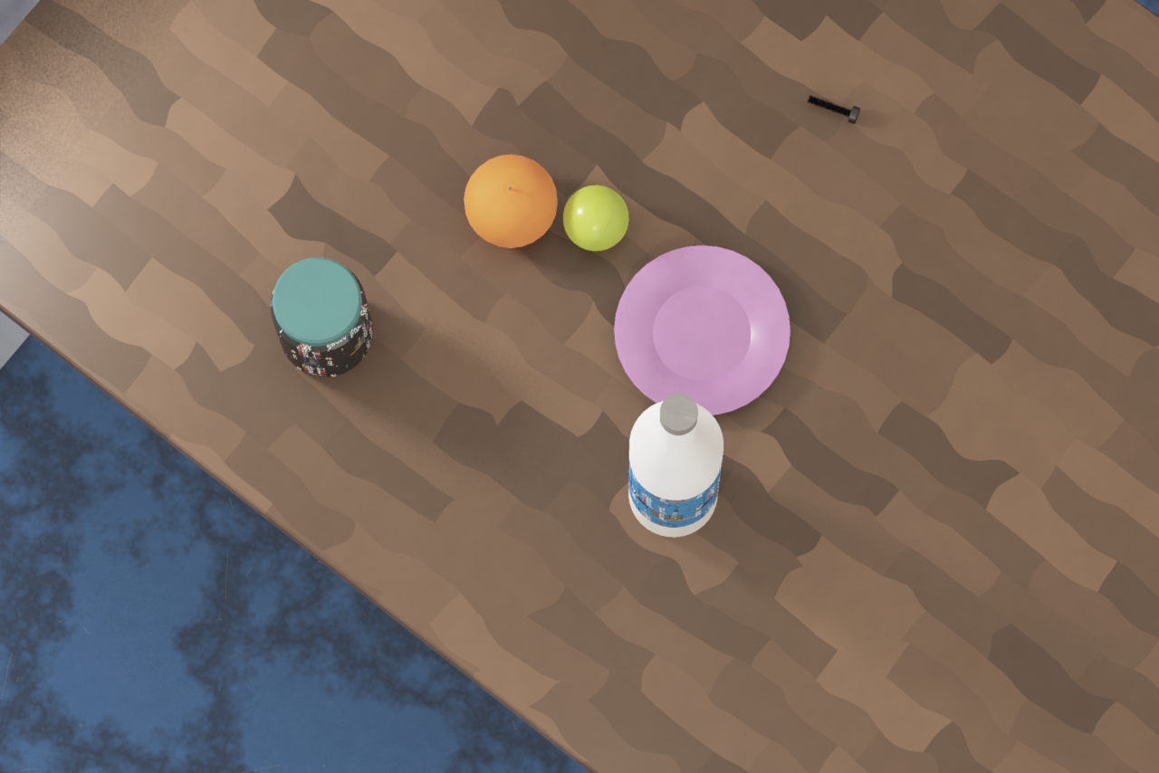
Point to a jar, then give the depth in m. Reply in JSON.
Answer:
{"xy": [321, 317], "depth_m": 3.169}

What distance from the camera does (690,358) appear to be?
3269 mm

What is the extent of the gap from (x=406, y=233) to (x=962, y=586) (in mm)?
569

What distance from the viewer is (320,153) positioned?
332.1 centimetres

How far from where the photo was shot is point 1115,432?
3255 mm

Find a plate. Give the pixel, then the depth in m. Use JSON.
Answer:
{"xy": [703, 328], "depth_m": 3.276}

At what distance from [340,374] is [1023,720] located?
25.69 inches

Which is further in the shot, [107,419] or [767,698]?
[107,419]

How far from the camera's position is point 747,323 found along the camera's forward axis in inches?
128.99

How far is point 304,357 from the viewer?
126.28 inches

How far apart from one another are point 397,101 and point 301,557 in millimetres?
863

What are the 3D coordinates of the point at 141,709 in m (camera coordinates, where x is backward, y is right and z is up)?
(-4.028, -0.464, -0.342)

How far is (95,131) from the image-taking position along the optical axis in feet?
10.916

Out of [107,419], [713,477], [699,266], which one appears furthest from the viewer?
[107,419]

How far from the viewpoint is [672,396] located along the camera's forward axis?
295.6cm

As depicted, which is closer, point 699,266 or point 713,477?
point 713,477

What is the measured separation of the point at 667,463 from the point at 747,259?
313 millimetres

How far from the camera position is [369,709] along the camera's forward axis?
4.026m

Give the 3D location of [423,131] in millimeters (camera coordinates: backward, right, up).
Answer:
(-3325, -137, 223)
